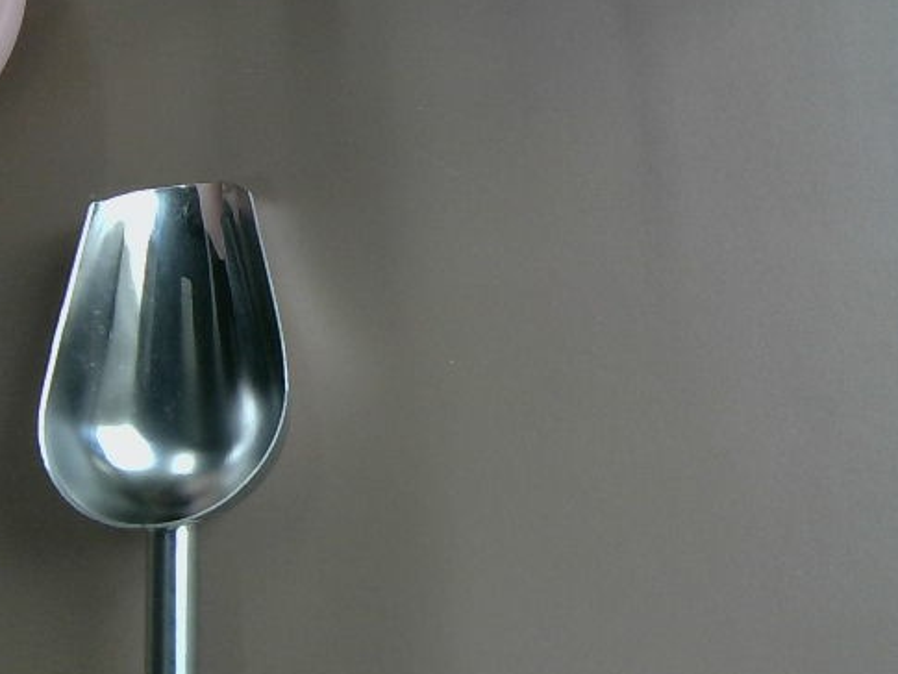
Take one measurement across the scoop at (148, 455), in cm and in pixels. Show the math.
True size ≈ 8.7 cm
Edge pixels: (39, 432), (254, 478)
Size in the image = √((254 - 39)² + (478 - 432)²) = 220 px
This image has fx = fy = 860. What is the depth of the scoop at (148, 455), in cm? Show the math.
Depth = focal length × true size / size in the image = 860 × 8.7 / 220 = 34.0 cm
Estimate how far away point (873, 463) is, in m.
0.373
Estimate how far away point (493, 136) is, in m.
0.387
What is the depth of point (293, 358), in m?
0.377
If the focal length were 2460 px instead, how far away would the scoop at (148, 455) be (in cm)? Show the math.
Depth = focal length × true size / size in the image = 2460 × 8.7 / 220 = 97.3 cm
